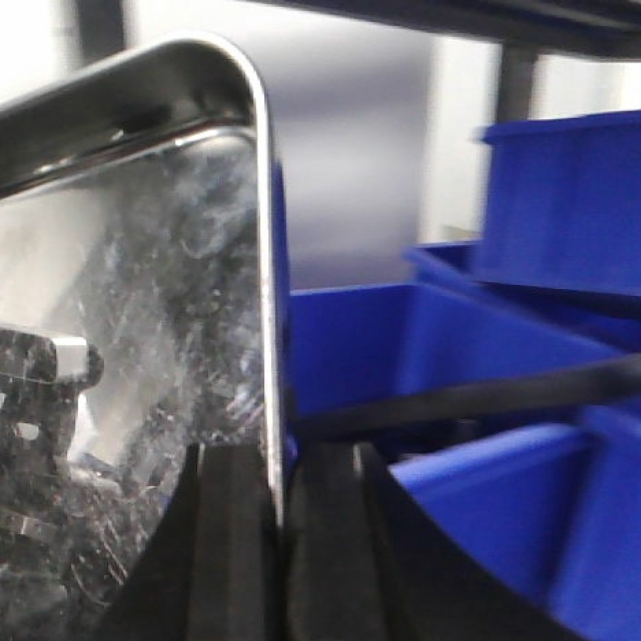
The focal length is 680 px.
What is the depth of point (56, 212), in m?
0.23
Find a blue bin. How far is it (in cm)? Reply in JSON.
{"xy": [599, 197], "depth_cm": 66.2}
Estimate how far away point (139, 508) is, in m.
0.18
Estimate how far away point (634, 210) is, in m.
0.63
